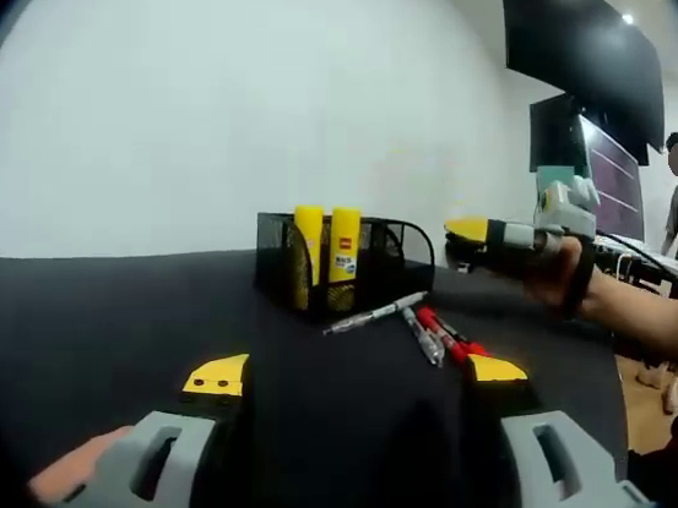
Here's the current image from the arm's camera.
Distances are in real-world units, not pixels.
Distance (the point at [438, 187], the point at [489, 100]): 835 millimeters
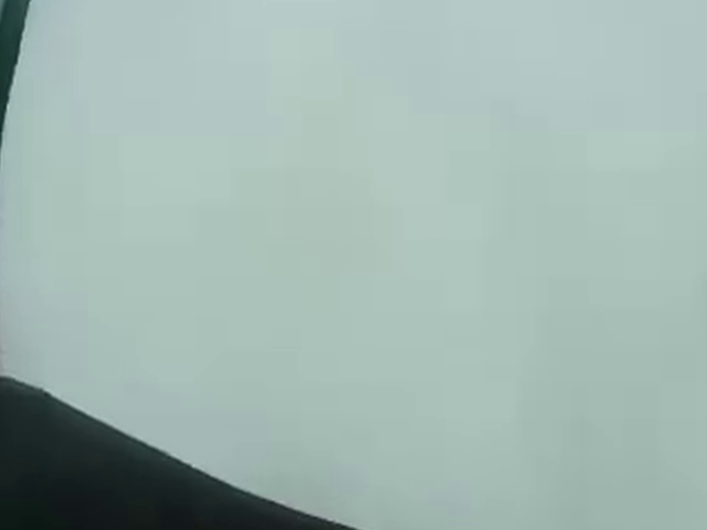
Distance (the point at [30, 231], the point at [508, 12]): 727 millimeters
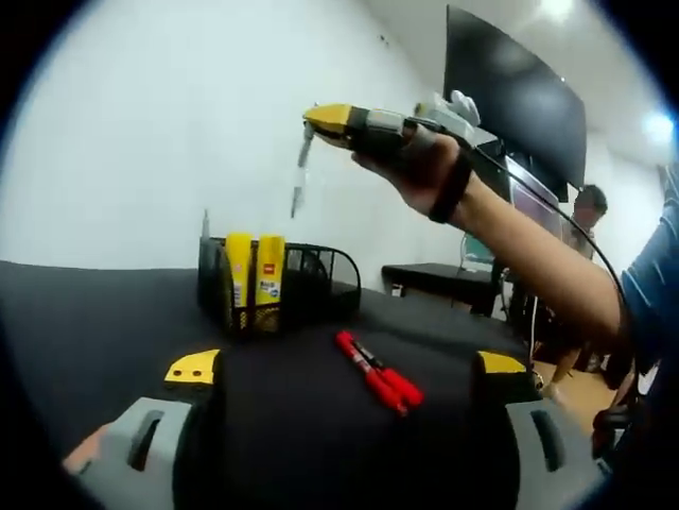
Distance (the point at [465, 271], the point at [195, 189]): 1457 millimeters
